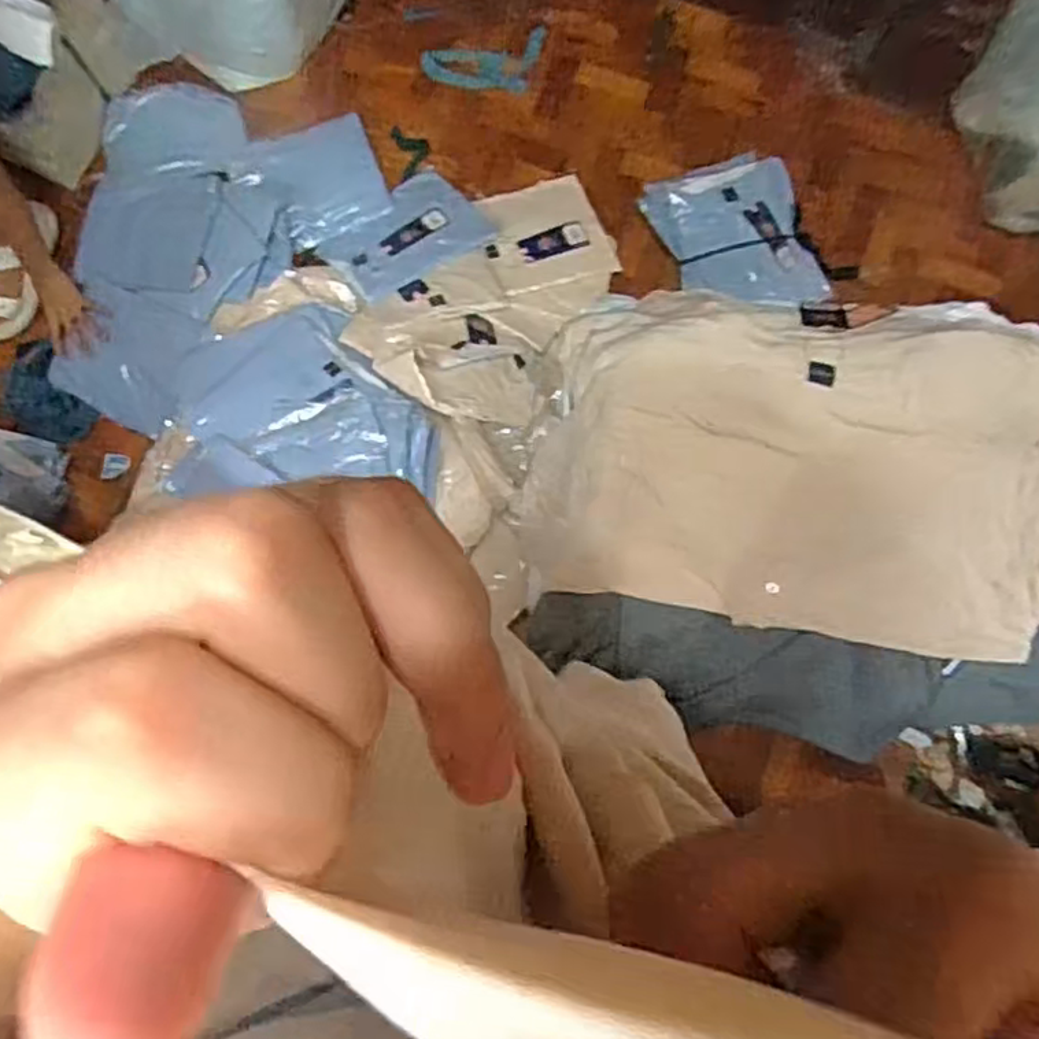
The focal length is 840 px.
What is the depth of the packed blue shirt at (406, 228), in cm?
142.9
